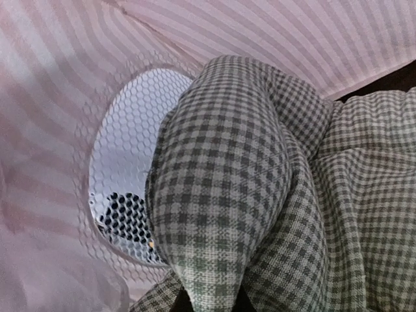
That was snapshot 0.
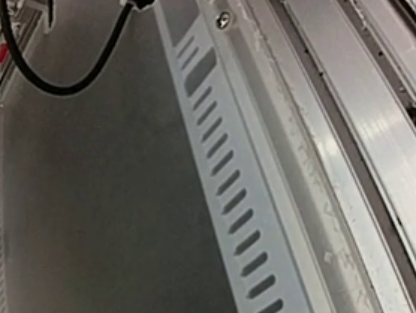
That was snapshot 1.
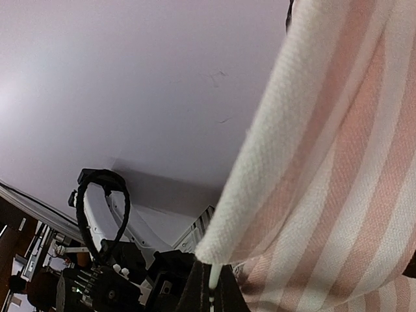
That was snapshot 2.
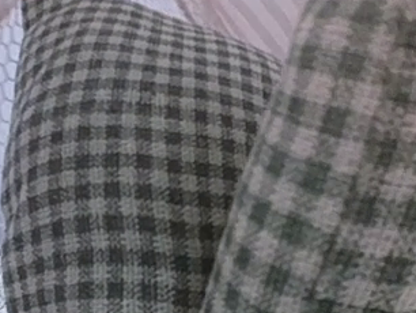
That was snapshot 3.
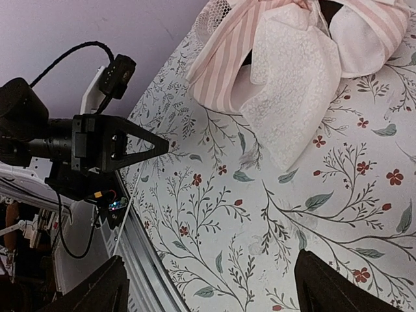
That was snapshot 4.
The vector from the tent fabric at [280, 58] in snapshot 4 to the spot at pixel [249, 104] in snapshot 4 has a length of 6.8 cm.
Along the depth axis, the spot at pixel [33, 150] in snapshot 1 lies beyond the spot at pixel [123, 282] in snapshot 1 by 19.7 cm.
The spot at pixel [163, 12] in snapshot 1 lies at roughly 33.5 cm from the camera.
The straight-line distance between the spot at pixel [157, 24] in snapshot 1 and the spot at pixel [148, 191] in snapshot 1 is 11.5 cm.
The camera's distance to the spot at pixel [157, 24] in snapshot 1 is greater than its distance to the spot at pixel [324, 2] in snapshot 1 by 11.8 cm.
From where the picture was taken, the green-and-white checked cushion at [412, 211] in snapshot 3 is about 6.7 cm away.
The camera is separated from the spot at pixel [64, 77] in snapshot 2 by 39.0 cm.
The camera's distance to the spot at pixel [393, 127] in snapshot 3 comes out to 6.8 cm.
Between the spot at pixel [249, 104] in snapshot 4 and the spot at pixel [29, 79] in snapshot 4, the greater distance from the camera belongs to the spot at pixel [29, 79] in snapshot 4.
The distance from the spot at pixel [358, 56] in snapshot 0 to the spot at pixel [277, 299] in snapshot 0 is 26.6 cm.
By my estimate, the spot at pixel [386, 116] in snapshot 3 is 6.8 cm from the camera.
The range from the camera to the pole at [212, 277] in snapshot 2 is 7.7 cm.
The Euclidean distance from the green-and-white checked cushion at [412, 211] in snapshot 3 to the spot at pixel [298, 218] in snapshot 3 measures 1.8 cm.
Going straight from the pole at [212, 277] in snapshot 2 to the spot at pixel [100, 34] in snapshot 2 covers 47.1 cm.
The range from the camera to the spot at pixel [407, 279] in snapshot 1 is 15.9 cm.
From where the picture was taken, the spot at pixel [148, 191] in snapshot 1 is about 30.0 cm away.
